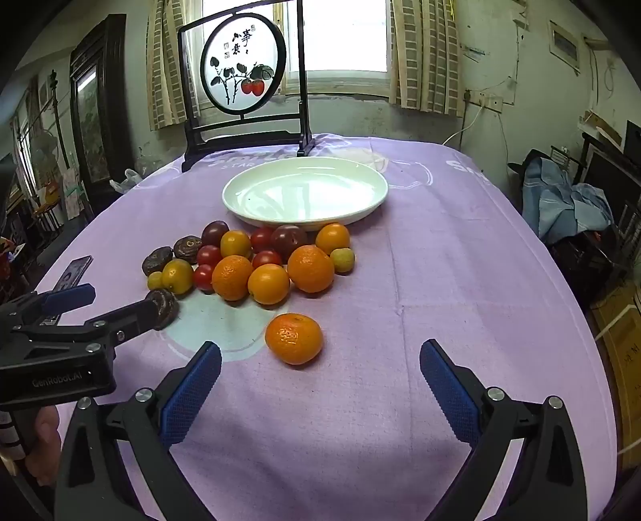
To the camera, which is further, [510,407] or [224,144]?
[224,144]

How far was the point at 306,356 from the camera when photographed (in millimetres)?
170

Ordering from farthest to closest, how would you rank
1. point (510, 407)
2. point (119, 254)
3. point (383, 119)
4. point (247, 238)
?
point (383, 119) > point (119, 254) > point (247, 238) > point (510, 407)

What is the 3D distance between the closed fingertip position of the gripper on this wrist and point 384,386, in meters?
0.077

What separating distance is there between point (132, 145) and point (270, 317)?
1.856m

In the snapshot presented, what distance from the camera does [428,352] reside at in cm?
10.0

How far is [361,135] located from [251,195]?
37.38 inches

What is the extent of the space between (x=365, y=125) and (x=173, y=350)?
1.222 meters

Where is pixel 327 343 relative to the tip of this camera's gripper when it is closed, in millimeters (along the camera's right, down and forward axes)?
(4, 22, 69)

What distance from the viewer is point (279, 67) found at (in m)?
0.401

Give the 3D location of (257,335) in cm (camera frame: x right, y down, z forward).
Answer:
(-5.6, 5.4, 20.6)

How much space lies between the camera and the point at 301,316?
189 mm

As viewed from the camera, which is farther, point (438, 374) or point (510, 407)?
point (438, 374)

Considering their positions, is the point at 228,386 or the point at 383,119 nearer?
the point at 228,386

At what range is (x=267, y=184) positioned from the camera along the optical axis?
1.359 feet

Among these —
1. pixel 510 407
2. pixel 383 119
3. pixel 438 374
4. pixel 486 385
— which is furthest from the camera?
pixel 383 119

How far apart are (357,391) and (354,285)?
0.360 feet

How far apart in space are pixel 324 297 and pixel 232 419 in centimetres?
13.8

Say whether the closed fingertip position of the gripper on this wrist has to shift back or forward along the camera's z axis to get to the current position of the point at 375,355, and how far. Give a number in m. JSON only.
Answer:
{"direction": "forward", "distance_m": 0.058}

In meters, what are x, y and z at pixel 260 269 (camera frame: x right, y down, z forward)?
(-0.056, -0.003, 0.220)

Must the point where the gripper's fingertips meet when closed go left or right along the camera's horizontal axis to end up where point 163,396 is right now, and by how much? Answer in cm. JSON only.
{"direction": "left", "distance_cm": 5.5}

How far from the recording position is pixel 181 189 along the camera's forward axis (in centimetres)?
45.8

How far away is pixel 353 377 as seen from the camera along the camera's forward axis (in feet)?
0.571

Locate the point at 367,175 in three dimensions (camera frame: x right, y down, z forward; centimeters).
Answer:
(7.9, -17.1, 40.2)

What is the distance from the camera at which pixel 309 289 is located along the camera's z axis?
0.740 feet

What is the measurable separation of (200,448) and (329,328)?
0.147 m

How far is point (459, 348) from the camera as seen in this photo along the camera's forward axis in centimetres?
18.3
